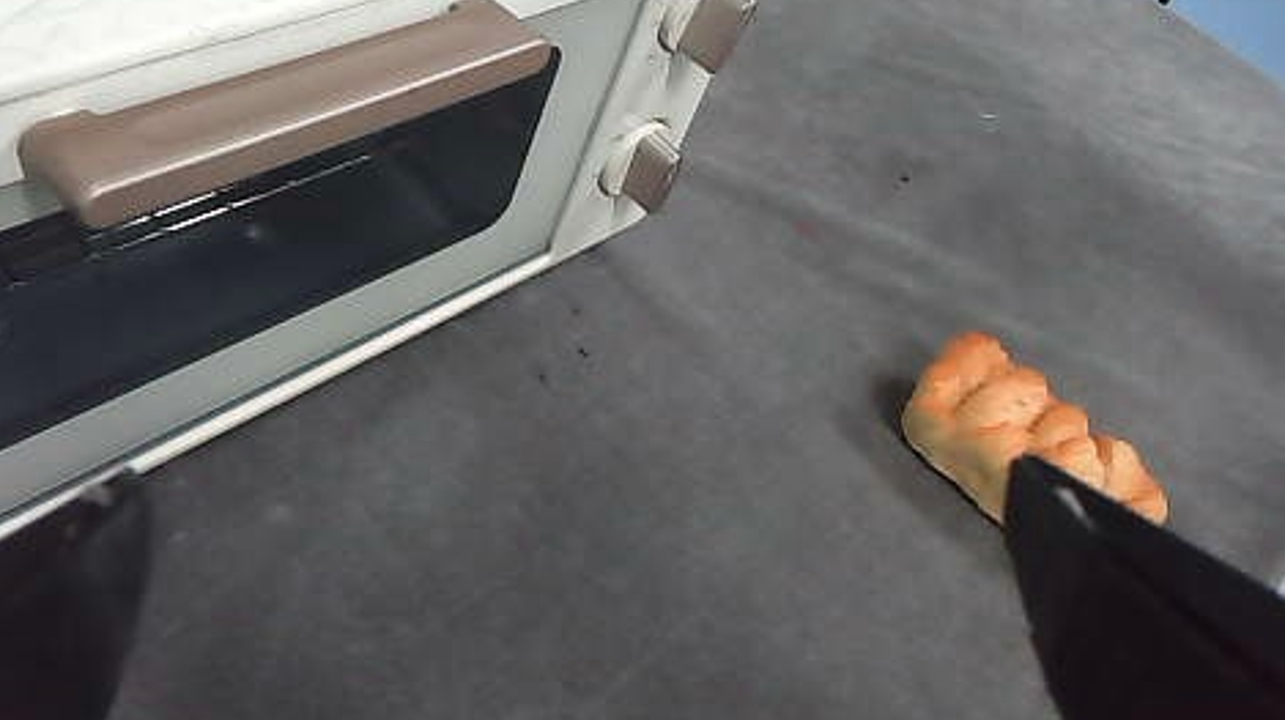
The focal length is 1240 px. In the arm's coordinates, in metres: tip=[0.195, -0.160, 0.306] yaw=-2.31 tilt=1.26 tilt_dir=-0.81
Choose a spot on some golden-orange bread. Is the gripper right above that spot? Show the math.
Golden-orange bread: pixel (1028, 425)
Going straight down, the gripper lands: below the picture
Gap right in the picture ≈ 0.242 m
Gap up in the picture ≈ 0.264 m
Picture right, in the arm's axes = (cos(yaw), sin(yaw)) = (cos(-2.31), sin(-2.31)) = (-0.674, -0.739)
Picture up, in the arm's axes = (-sin(yaw), cos(yaw)) = (0.739, -0.674)
Move = gap right × picture right + gap up × picture up = 0.242 × (-0.674, -0.739) + 0.264 × (0.739, -0.674) = (0.032, -0.357) m
Goal = tip + move = (0.195, -0.160) + (0.032, -0.357) = (0.227, -0.517) m
Distance to move = √(0.032² + (-0.357)²) = 0.358 m
Lined up (within 0.02 m)? 0.358 ≥ 0.02, so no
